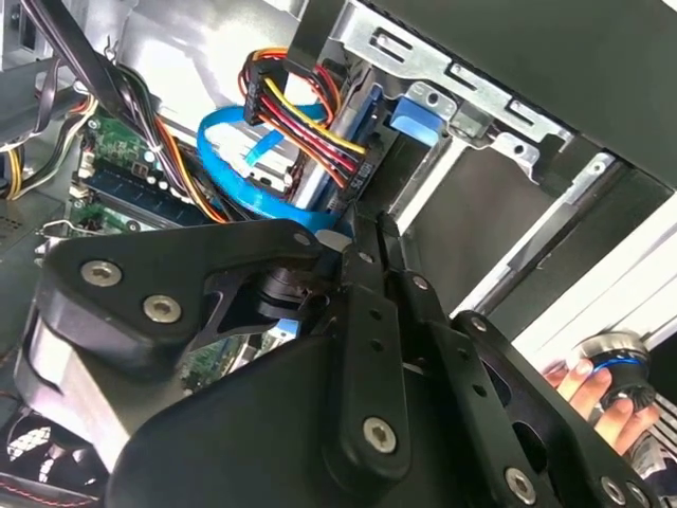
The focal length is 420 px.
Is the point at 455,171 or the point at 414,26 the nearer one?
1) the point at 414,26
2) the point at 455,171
1)
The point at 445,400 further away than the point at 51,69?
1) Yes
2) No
2)
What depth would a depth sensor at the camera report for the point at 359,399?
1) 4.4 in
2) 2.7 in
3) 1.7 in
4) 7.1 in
2)
